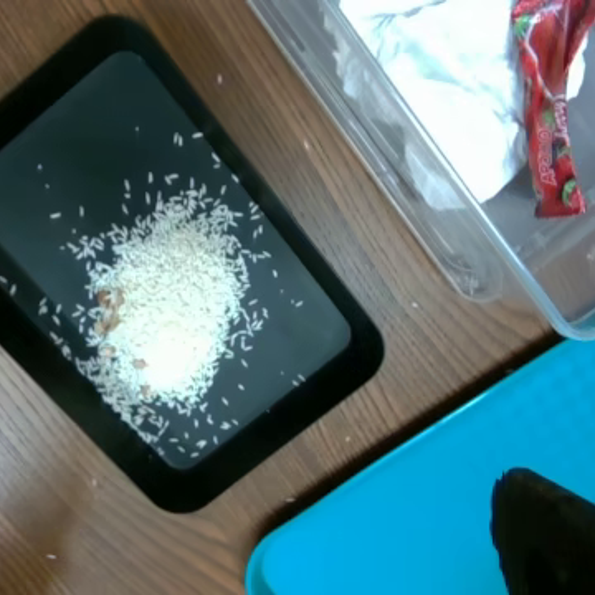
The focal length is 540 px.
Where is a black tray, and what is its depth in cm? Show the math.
Pixel: (45, 157)
Endpoints: (29, 372), (259, 176)
Span in the image = √((259 − 29)² + (372 − 176)²) = 302 px
Physical span ≈ 20.6 cm
Depth = focal length × physical span / span in the image = 540 × 20.6 / 302 = 36.8 cm
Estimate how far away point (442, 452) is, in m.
0.41
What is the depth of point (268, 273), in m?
0.37
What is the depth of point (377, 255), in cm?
37.4
